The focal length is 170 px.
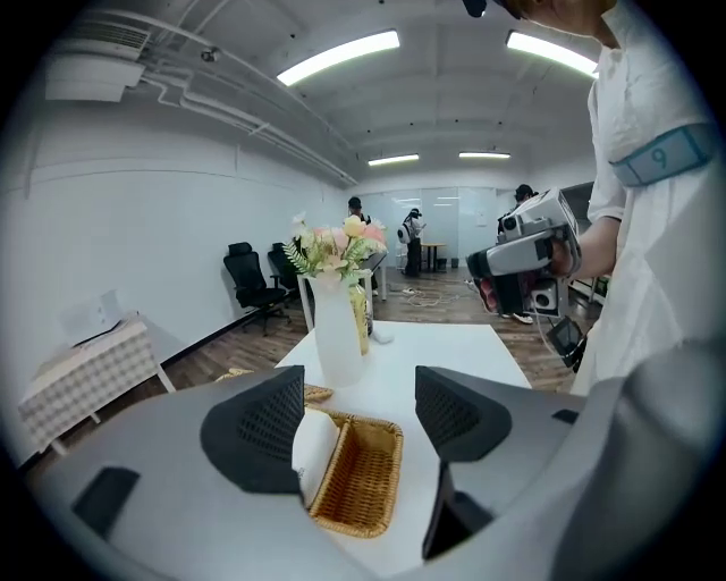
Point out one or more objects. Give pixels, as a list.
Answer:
- woven wicker box (365, 482)

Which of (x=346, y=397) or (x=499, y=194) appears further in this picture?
(x=499, y=194)

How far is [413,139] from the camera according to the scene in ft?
11.72

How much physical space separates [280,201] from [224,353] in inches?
104.20

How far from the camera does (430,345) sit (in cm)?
45.2

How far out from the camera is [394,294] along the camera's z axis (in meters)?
3.11

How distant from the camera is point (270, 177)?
2.48 m

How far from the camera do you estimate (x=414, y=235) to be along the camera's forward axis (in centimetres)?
372.1

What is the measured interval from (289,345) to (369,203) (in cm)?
479.4

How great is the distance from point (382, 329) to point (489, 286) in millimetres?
386

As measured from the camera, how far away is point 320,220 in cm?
405.7

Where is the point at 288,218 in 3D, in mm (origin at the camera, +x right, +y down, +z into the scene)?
(-1448, -1330, 3028)

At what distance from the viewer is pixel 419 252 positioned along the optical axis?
13.244 ft

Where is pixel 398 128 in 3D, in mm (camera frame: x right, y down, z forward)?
(851, -3868, 3253)

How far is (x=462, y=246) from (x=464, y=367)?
5205 millimetres

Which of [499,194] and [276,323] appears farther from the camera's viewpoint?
[499,194]

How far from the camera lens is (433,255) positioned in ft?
15.19

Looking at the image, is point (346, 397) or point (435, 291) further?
point (435, 291)
